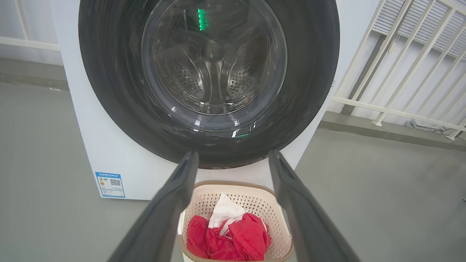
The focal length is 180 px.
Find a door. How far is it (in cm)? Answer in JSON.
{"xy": [309, 72], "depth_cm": 38.9}
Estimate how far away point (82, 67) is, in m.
0.335
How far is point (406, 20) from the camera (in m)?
1.088
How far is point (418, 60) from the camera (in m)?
1.217
